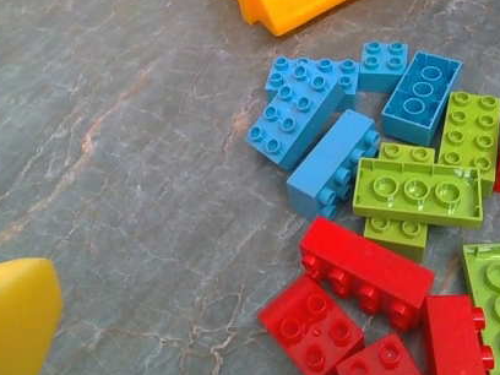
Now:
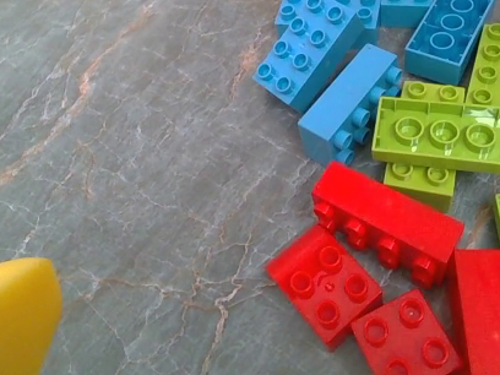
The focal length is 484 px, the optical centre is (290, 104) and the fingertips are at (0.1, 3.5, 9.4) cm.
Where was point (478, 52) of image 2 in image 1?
[446, 117]
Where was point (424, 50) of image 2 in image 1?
[398, 115]
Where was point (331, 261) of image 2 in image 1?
[317, 308]
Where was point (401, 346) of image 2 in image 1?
out of view
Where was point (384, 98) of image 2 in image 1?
[363, 159]
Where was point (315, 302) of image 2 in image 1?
[303, 346]
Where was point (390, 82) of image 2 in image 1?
[368, 144]
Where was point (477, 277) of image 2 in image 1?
[446, 320]
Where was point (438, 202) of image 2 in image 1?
[412, 253]
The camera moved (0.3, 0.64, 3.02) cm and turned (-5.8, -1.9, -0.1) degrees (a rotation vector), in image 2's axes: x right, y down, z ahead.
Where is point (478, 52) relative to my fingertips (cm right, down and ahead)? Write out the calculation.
Same point in image 1: (446, 117)
Lens distortion: small
Without the rotation = (446, 117) rotated by (5.8, 1.9, 0.1) degrees = (464, 68)
Shift in y = 68 - 52 = 16 px
Pixels from centre = 68 - 104 = -36 px
Depth = (focal length * move down - pixels from centre * move ahead) / shift = (484 * 0.64 - (-36) * 3.02) / 16 = (309.76 - (-108.72)) / 16 = 418.48 / 16 = 26.2 cm
Right of the camera = (x - centre x) * depth / focal length = (478 - 290) * 26.2 / 484 = 10.2 cm
Down from the camera = (y - centre y) * depth / focal length = (52 - 104) * 26.2 / 484 = -2.8 cm
From the fingertips = (right, down, depth) - fingertips = (10.2, -2.8, 26.2) - (0.1, 3.5, 9.4) = (10.1, -6.3, 16.8) cm
Between the fingers? no
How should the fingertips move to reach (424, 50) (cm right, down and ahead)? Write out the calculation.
Same point in image 1: (398, 115)
Lens distortion: small
Without the rotation = (398, 115) rotated by (5.8, 1.9, 0.1) degrees = (415, 66)
Shift in y = 66 - 50 = 16 px
Pixels from centre = 66 - 104 = -38 px
Depth = (focal length * move down - pixels from centre * move ahead) / shift = (484 * 0.64 - (-38) * 3.02) / 16 = (309.76 - (-114.76)) / 16 = 424.52 / 16 = 26.5 cm
Right of the camera = (x - centre x) * depth / focal length = (424 - 290) * 26.5 / 484 = 7.3 cm
Down from the camera = (y - centre y) * depth / focal length = (50 - 104) * 26.5 / 484 = -3.0 cm
From the fingertips = (right, down, depth) - fingertips = (7.3, -3.0, 26.5) - (0.1, 3.5, 9.4) = (7.2, -6.5, 17.1) cm
Between the fingers? no
